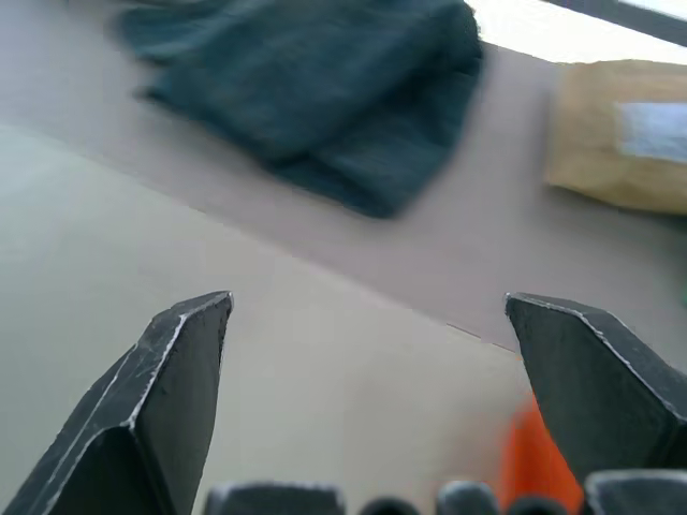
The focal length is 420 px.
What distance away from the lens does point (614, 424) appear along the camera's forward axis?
0.216 feet

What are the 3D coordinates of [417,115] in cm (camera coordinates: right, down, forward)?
(6.4, -12.1, 36.5)

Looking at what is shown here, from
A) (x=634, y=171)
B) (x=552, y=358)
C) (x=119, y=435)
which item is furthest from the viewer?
(x=634, y=171)

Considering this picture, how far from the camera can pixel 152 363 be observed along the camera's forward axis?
66 mm

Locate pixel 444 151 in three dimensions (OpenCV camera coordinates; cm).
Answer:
(8.2, -8.4, 34.3)

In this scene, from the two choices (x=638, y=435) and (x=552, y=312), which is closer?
(x=638, y=435)

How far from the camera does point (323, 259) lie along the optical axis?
28.2cm

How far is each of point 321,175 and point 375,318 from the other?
0.417 feet

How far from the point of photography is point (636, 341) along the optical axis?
0.231 feet

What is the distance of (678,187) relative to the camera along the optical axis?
0.304 m

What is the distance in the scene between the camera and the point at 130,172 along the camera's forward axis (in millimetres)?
311

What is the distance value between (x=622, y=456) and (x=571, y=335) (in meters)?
0.021

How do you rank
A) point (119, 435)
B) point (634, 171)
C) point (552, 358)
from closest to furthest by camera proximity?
point (119, 435) → point (552, 358) → point (634, 171)

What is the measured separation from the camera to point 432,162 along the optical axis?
332 mm

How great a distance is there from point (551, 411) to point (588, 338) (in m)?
0.020

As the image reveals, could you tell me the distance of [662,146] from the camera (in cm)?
30.8

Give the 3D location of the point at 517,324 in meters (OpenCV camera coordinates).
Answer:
(0.042, 0.017, 0.102)

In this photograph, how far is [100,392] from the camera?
6.2cm

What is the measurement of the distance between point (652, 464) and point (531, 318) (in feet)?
0.124

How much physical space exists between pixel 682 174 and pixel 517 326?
0.292m

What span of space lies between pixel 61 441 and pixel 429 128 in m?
0.350

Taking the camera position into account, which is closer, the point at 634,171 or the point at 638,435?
the point at 638,435
